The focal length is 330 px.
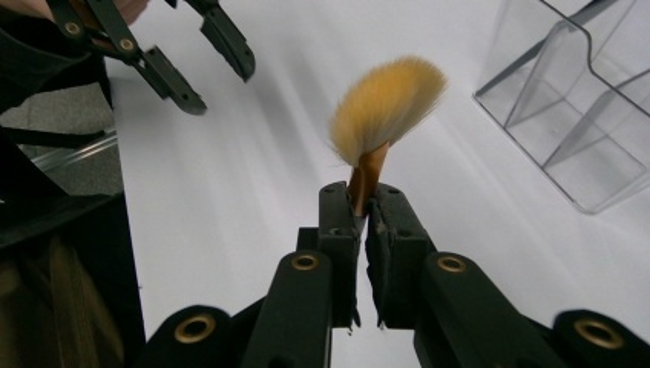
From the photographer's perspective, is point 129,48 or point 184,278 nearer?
point 129,48

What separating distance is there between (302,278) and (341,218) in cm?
2.4

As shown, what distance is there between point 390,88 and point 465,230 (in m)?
0.169

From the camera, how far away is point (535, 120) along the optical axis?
0.720 feet

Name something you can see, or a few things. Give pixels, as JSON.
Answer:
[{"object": "clear plastic organizer", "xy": [583, 115]}]

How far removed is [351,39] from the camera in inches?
12.96

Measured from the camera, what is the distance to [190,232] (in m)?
0.264

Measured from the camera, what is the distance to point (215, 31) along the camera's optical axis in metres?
0.192

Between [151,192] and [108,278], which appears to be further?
[108,278]

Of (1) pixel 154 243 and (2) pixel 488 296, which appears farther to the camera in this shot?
(1) pixel 154 243

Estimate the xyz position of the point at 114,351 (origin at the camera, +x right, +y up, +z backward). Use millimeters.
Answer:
(-204, -162, -321)

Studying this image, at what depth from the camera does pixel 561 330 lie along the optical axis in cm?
5.4

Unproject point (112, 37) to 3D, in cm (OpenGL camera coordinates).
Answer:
(-11.2, 7.8, -17.5)

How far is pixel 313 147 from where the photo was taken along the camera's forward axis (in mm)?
279

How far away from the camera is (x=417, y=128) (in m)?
0.270

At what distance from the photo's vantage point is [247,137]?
29.7 centimetres

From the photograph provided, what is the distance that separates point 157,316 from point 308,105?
0.208 m

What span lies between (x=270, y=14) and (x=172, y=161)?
0.198m
